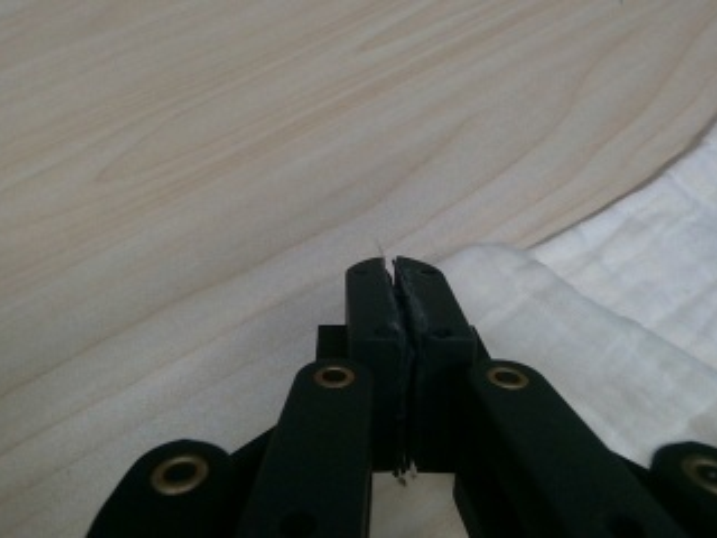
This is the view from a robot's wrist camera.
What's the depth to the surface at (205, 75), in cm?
16.8 centimeters
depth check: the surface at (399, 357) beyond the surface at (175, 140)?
No
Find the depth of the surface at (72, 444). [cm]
11.6 centimeters
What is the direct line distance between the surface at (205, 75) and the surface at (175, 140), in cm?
2.9 centimeters
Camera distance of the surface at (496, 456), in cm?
6.2 centimeters
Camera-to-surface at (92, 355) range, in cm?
12.5 centimeters
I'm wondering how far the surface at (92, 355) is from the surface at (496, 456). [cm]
10.8 centimeters
